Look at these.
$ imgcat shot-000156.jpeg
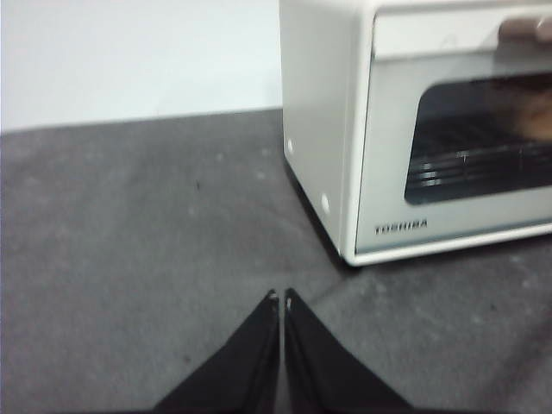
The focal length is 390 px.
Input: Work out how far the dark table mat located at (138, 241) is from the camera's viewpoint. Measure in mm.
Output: Looks like 365 mm.
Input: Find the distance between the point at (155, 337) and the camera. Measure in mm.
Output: Estimated at 270 mm.
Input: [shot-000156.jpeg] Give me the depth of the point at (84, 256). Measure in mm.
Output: Approximately 349 mm.
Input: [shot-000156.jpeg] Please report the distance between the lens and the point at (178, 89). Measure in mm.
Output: About 648 mm.
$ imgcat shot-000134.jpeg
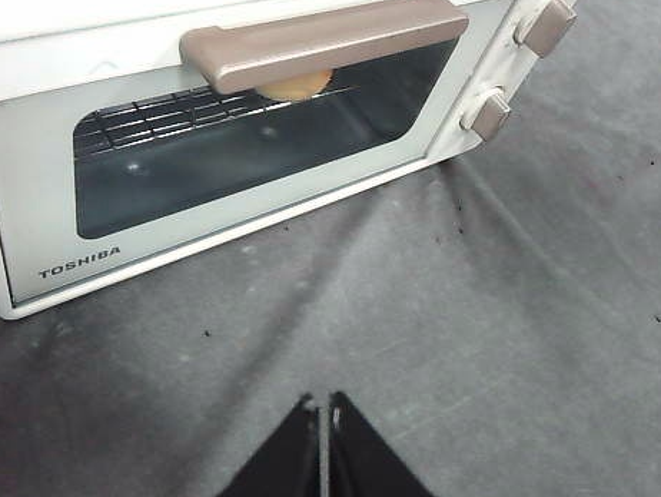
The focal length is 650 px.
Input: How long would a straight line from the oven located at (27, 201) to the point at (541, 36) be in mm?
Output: Close to 308 mm.
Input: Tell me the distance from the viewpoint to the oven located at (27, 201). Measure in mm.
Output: Its depth is about 274 mm.
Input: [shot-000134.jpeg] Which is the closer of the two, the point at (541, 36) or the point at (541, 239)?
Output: The point at (541, 36), I think.
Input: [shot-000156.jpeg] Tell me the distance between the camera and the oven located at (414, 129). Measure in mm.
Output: Its depth is about 244 mm.
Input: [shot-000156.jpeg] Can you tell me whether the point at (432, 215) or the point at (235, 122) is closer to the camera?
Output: Looks like the point at (432, 215).
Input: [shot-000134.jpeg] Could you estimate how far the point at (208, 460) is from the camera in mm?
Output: Approximately 343 mm.
